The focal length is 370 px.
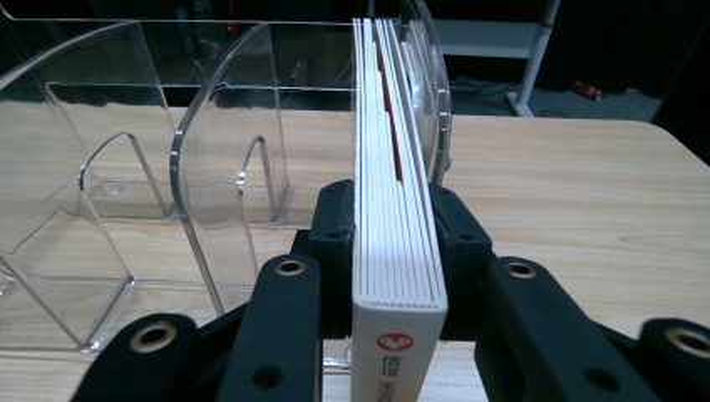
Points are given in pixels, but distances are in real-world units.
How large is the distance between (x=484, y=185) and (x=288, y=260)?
0.838 feet

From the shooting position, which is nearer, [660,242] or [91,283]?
[91,283]

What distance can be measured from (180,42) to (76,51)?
0.06 meters

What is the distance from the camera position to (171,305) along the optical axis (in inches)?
8.26

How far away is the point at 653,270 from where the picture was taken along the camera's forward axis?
0.762 ft

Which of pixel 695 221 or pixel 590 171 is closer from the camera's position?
pixel 695 221

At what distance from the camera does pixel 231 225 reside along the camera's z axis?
0.16 meters

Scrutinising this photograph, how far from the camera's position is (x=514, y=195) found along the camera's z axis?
0.29 meters

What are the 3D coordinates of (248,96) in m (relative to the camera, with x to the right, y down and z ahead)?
(-0.053, -0.053, 0.183)

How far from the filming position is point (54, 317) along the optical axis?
0.541 ft

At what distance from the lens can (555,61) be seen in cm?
182.2

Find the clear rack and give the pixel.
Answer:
(210, 168)

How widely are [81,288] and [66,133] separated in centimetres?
7.6

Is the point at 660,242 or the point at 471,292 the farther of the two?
the point at 660,242

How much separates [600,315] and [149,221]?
0.30 metres

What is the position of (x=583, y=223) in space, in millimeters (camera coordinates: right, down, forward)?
(167, 17, 264)

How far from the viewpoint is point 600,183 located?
0.30 m

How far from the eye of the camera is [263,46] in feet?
0.66
